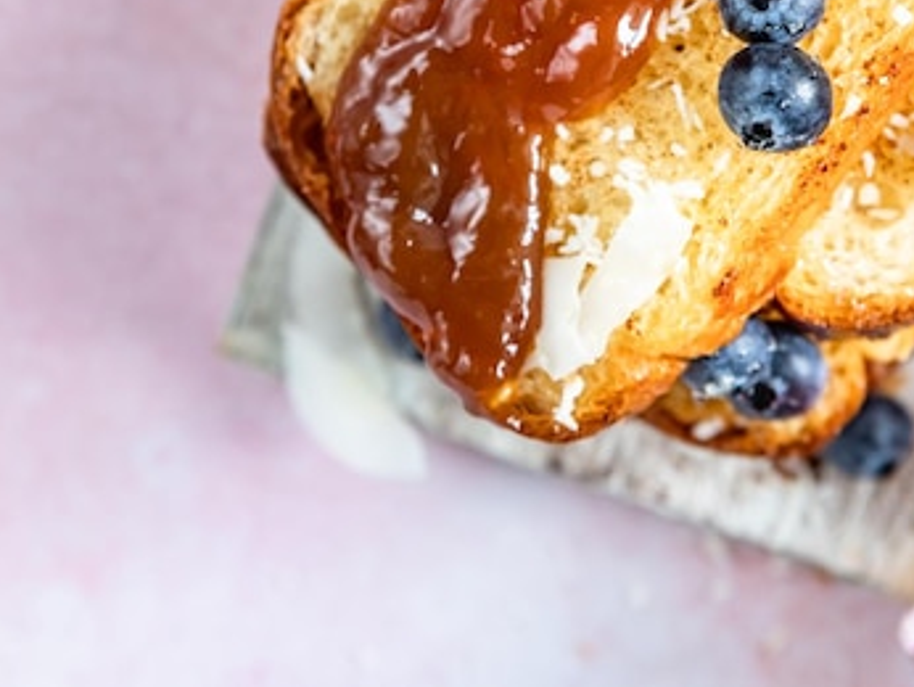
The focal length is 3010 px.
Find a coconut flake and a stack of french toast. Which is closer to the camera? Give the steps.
Coconut flake: at (342, 368), depth ≈ 49.9 cm
Stack of french toast: at (725, 56), depth ≈ 40.9 cm
Compare the depths: 40.9 < 49.9
Closer: stack of french toast
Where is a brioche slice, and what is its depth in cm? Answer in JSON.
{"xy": [677, 80], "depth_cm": 41.1}
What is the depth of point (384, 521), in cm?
52.5
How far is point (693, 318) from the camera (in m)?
0.416
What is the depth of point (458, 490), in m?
0.523
